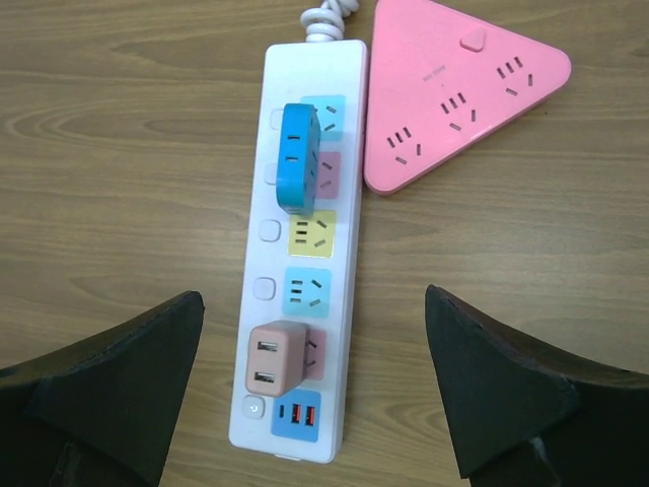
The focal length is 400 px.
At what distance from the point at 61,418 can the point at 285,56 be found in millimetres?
284

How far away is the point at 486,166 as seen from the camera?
0.286m

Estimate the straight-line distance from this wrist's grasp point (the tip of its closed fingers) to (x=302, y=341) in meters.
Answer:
0.114

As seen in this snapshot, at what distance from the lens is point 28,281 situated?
0.367m

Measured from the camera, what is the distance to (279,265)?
0.926 feet

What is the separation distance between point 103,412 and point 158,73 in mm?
346

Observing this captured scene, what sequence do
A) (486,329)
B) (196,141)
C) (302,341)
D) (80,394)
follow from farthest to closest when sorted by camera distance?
(196,141) > (302,341) > (486,329) > (80,394)

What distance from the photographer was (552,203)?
0.274 metres

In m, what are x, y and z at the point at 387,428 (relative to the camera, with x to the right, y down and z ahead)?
(0.044, 0.130, 0.284)

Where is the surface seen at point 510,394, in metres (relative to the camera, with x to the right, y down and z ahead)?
(0.038, 0.030, 0.082)

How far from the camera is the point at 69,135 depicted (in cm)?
37.1

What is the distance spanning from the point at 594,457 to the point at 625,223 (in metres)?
0.261

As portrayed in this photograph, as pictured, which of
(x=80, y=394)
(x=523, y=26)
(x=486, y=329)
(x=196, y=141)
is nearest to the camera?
(x=80, y=394)

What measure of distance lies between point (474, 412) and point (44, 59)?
48.0 centimetres

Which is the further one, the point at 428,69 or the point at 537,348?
the point at 428,69

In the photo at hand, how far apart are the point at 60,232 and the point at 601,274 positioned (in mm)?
440

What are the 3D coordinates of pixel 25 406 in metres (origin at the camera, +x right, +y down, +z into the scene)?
(-0.048, 0.025, 0.063)

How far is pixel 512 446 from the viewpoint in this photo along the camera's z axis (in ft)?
0.267

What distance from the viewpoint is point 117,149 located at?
358mm

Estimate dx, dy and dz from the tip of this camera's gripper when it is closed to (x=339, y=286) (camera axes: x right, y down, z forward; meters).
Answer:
(0.014, 0.008, 0.122)

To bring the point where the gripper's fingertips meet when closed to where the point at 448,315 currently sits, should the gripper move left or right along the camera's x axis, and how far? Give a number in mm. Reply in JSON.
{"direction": "right", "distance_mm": 42}

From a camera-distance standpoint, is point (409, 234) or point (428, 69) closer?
point (428, 69)

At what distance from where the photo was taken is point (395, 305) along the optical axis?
29.1cm

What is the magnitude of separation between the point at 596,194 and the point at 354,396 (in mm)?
219

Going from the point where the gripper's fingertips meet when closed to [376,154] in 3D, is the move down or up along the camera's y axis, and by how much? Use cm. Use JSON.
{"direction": "up", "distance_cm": 8.1}

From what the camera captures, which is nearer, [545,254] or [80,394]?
[80,394]

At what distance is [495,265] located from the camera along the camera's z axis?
0.914ft
